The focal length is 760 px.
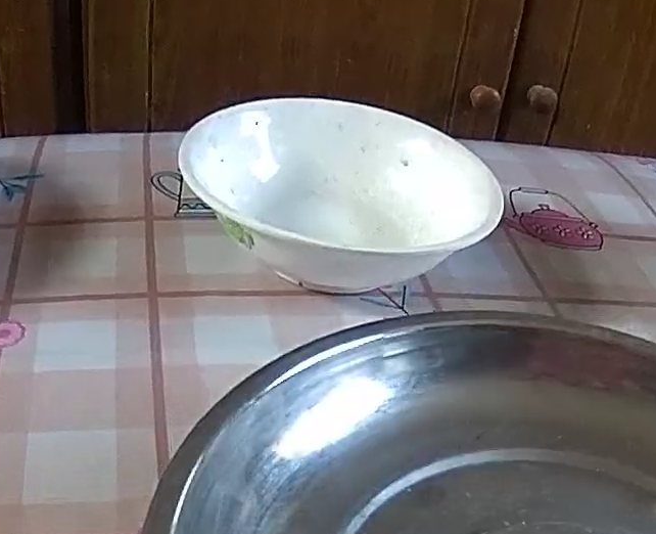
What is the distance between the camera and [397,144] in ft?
1.339

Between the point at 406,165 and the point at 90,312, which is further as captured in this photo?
the point at 406,165

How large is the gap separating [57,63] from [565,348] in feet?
1.759

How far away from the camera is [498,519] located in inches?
7.06

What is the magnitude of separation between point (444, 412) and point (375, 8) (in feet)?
1.628

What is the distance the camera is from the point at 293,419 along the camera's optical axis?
6.96 inches

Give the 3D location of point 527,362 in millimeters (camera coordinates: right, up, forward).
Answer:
(56, -25, 207)

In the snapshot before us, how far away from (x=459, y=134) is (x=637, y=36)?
0.203 m

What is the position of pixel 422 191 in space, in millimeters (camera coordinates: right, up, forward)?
(48, 40, 391)

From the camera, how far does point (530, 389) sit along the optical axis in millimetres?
206

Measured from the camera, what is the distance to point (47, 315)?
31.7 cm

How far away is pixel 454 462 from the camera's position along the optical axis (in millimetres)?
189

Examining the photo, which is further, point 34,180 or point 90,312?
point 34,180

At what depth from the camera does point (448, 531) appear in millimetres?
174

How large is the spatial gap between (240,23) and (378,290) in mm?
340

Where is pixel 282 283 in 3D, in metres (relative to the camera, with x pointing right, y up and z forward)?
(-0.021, -0.008, 0.357)

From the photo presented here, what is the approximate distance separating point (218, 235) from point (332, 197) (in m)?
0.066

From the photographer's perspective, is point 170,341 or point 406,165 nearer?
point 170,341

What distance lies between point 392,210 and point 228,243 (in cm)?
8.7

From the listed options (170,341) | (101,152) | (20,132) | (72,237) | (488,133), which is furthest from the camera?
(488,133)

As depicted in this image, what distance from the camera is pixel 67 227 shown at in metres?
0.377

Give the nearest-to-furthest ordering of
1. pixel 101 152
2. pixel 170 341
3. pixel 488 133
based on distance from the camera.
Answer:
1. pixel 170 341
2. pixel 101 152
3. pixel 488 133

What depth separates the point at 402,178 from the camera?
0.402 metres
